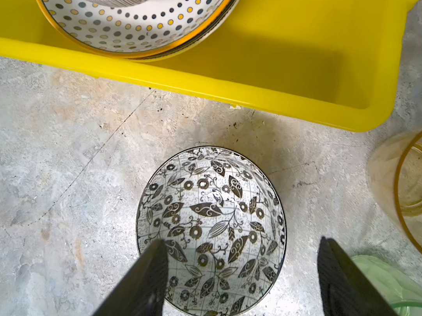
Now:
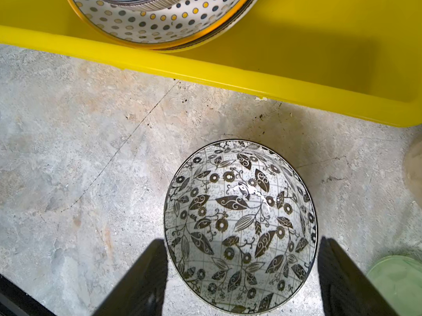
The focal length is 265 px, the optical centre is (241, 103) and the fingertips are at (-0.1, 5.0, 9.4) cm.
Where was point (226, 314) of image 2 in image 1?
out of view
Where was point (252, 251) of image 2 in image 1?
[226, 257]
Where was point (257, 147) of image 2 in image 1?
[230, 153]
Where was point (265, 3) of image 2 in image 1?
[239, 17]
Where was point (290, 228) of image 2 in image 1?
[262, 233]
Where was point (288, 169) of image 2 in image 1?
[259, 174]
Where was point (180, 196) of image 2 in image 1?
[154, 204]
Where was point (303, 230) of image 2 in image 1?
[273, 233]
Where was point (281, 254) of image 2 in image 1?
[253, 258]
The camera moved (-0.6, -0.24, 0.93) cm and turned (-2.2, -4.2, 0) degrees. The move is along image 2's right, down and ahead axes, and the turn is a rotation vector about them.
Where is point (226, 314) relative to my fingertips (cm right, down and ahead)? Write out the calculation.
Same point in image 1: out of view, so can't triangulate
Depth ≈ 24.8 cm
Right of the camera ≈ -1.4 cm
Down from the camera ≈ 18.6 cm
From the fingertips = (right, down, depth) − fingertips = (-1.4, 18.6, 24.8) − (-0.1, 5.0, 9.4) = (-1.3, 13.6, 15.4) cm
Is that point where the fingertips would close? no
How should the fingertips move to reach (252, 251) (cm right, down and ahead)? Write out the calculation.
Same point in image 1: (226, 257)
Lens distortion: small
With the camera's turn undone = (226, 257) rotated by (2.2, 4.2, 0) degrees = (246, 243)
Disparity in y = 243 − 251 = -8 px, too small to triangulate
Depth ≈ 23.1 cm
Right of the camera ≈ 1.0 cm
Down from the camera ≈ 12.2 cm
From the fingertips = (right, down, depth) − fingertips = (1.0, 12.2, 23.1) − (-0.1, 5.0, 9.4) = (1.1, 7.2, 13.7) cm
Is that point where the fingertips would close? no
